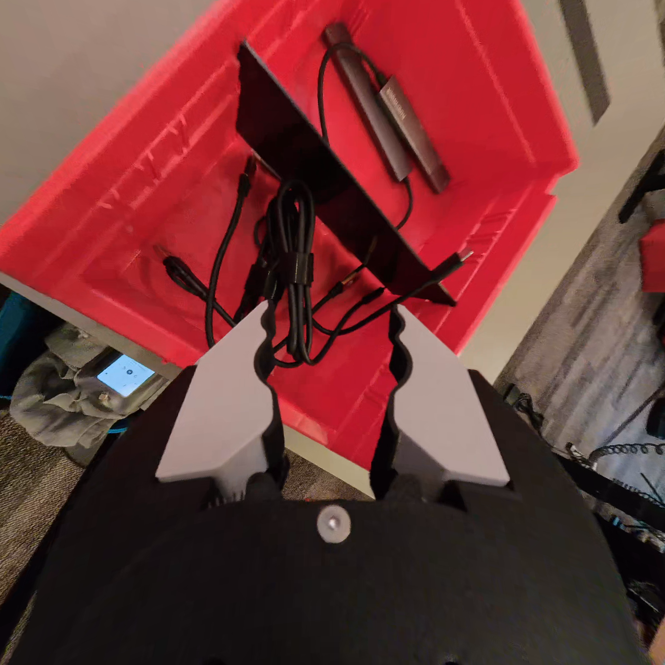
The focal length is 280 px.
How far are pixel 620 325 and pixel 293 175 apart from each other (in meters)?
2.694

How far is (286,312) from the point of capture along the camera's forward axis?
243mm

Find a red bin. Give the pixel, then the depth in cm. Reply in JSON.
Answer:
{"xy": [504, 90], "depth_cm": 20.2}

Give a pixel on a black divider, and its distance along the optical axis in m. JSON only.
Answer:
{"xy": [324, 173], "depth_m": 0.172}

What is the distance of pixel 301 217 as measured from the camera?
0.183 meters

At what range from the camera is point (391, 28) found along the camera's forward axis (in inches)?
8.30

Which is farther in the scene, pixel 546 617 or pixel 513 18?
pixel 513 18

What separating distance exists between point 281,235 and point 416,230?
0.158 meters

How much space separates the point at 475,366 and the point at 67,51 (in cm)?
44.4

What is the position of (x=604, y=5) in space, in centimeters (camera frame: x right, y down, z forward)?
(33.7, -40.6, 34.6)

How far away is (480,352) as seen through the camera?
358 mm

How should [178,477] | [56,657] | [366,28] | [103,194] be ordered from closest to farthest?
[56,657] < [178,477] < [103,194] < [366,28]

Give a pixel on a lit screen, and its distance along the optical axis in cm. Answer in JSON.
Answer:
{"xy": [122, 374], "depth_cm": 49.8}

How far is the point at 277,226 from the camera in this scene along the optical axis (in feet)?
0.627

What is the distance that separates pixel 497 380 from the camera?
148.4cm

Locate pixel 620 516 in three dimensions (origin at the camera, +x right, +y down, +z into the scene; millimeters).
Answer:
(2508, 1603, 2430)

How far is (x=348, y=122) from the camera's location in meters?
0.238

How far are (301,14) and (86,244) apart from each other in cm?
17.7

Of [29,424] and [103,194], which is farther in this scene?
[29,424]

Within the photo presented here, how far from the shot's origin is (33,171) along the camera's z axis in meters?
0.167
